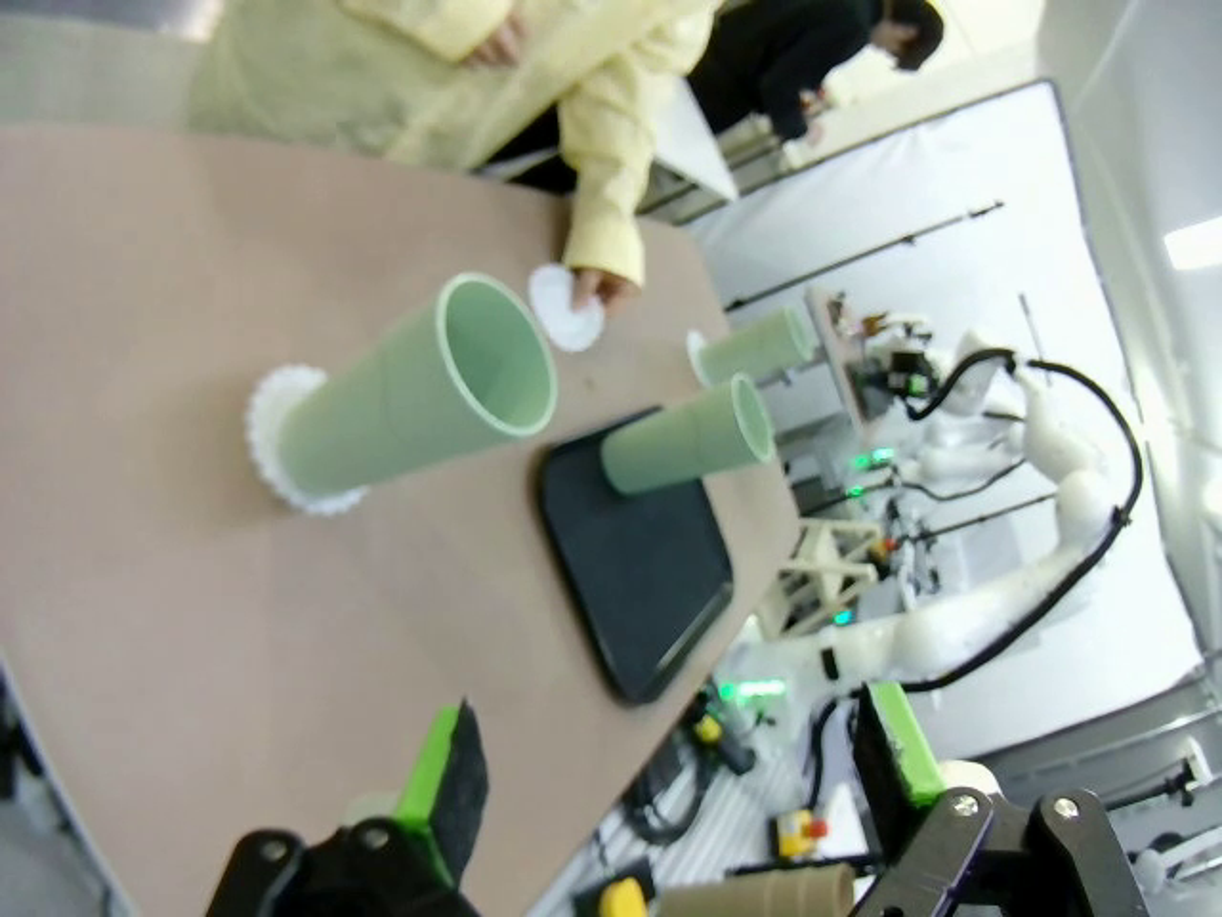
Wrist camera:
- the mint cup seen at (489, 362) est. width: 74 mm.
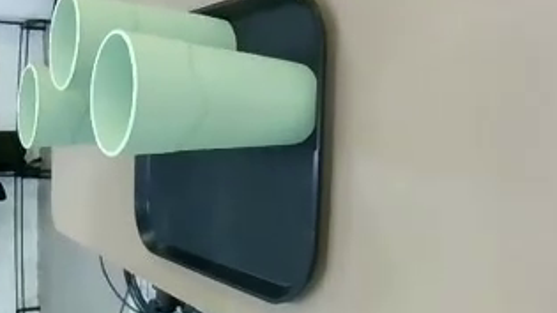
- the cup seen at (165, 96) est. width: 73 mm.
